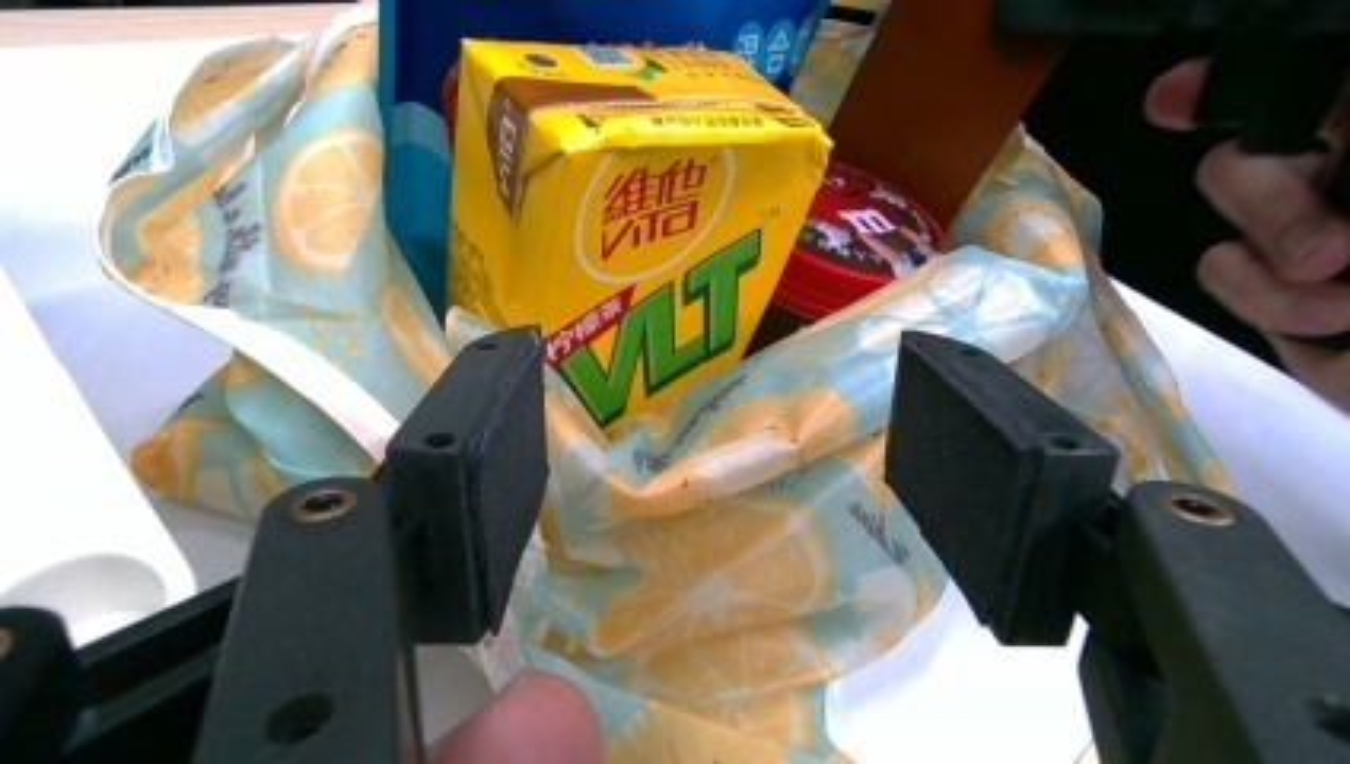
width of the yellow VLT drink carton?
7.2cm
